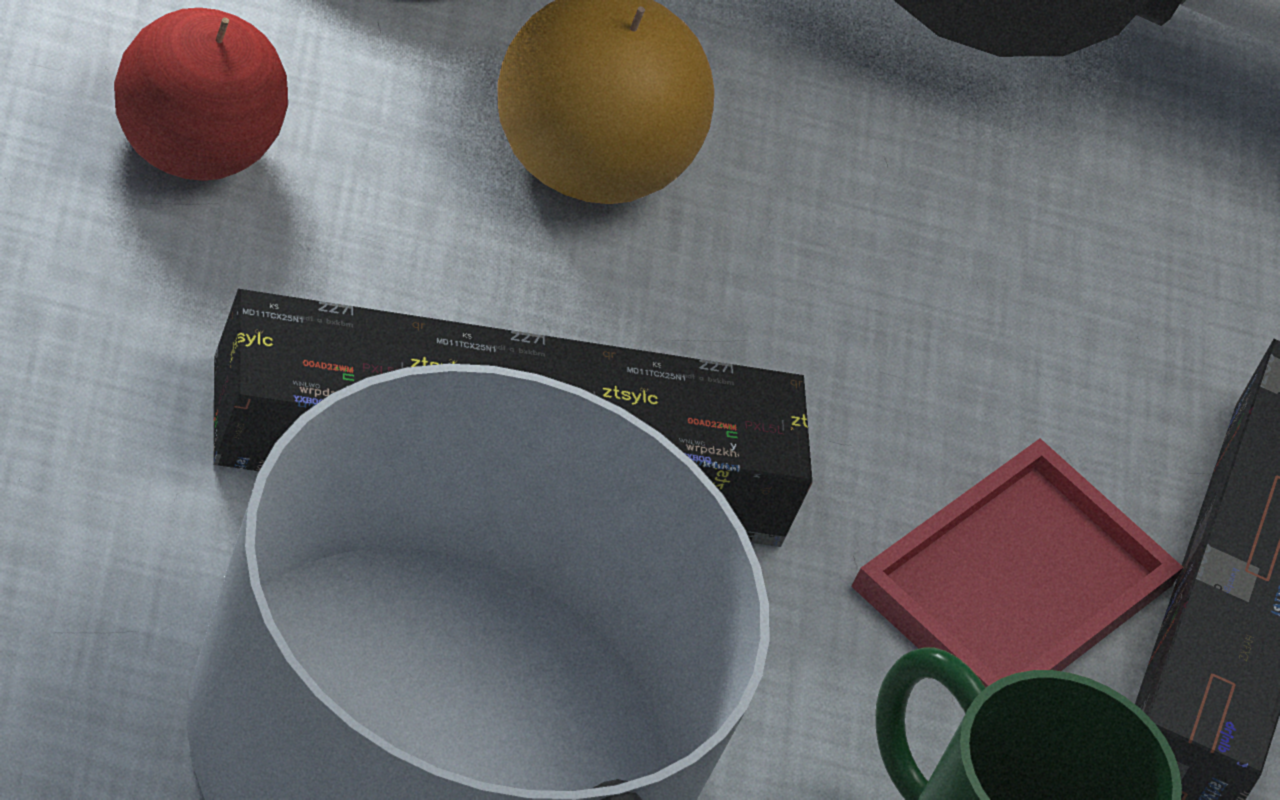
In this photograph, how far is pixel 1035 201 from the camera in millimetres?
2047

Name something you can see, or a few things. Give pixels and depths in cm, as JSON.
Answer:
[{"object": "pot", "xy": [477, 604], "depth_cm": 184.6}, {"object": "mug", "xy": [1026, 738], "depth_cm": 180.2}]

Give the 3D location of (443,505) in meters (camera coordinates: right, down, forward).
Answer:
(-0.065, 0.035, 1.838)

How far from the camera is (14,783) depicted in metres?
1.753

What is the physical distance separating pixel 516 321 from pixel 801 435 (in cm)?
11.6

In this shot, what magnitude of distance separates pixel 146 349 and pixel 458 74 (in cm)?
18.9

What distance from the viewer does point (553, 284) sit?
1.953m

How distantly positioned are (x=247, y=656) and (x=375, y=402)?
10.8 centimetres

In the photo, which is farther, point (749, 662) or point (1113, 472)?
point (1113, 472)

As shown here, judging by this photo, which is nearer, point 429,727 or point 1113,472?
point 429,727

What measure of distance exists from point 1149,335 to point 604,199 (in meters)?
0.212

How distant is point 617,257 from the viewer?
197.0 centimetres

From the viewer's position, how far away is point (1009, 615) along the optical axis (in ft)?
6.268

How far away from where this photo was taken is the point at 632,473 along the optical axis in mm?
1806

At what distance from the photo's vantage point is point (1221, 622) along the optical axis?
1886 millimetres

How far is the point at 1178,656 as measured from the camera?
6.139 ft

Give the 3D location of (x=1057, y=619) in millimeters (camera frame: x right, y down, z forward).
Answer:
(144, 76, 1916)
